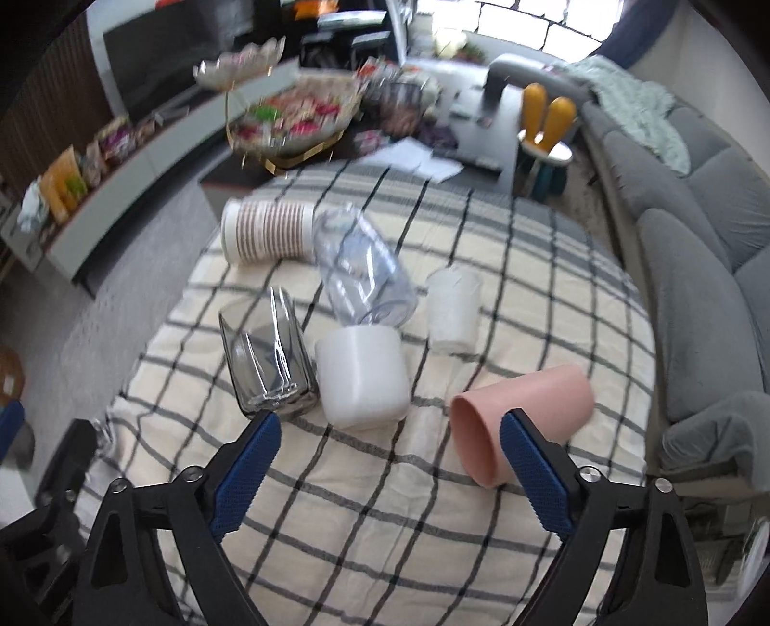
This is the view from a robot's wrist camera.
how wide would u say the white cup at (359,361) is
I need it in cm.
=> ~6.3 centimetres
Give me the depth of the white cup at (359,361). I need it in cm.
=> ~19.8 centimetres
